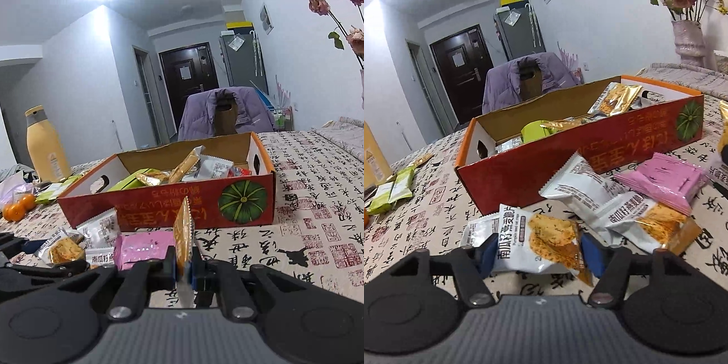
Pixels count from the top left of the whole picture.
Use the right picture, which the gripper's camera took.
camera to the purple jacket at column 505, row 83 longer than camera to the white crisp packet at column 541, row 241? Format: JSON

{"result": true}

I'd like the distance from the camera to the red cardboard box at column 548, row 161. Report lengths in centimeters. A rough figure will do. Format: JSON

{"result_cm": 20}

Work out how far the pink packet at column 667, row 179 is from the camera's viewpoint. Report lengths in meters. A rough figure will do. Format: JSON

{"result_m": 0.16}

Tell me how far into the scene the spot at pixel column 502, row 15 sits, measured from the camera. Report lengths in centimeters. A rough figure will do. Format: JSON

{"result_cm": 221}

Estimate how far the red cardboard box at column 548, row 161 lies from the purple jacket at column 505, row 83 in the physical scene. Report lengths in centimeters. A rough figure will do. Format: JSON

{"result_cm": 107}

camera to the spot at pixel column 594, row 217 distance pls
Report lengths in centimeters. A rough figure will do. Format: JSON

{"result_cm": 16}

